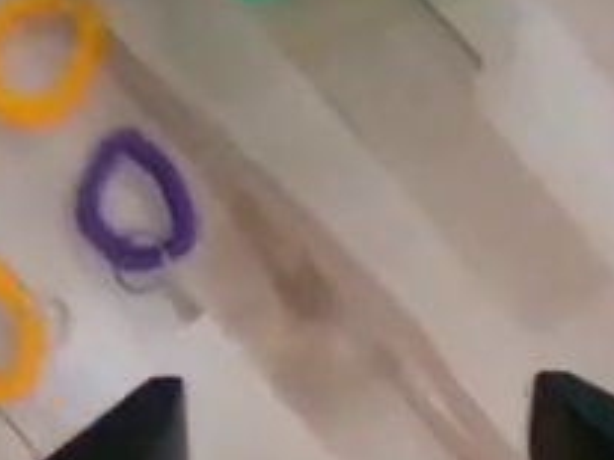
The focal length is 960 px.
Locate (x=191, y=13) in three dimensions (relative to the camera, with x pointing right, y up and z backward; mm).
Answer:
(-45, 84, -376)

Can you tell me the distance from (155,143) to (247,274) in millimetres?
62

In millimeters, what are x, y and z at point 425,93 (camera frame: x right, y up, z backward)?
(46, 53, -380)

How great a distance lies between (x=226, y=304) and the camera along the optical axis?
0.38 m

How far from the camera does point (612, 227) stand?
0.38 metres

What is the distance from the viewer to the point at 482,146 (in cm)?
38.1

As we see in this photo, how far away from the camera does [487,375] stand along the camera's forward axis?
381mm

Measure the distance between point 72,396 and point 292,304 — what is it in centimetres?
9.3

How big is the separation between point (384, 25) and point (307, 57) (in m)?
0.03

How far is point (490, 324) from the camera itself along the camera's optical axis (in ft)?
1.25

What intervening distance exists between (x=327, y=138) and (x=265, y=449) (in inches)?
4.90

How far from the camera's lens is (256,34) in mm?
377

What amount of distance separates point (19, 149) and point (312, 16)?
125 millimetres

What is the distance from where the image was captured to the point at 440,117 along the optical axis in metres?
0.38

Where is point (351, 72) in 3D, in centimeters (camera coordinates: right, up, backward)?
(1.7, 6.1, -37.9)

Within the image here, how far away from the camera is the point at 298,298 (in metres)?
0.38

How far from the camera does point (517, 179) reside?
1.253 ft

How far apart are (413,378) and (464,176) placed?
8.2cm
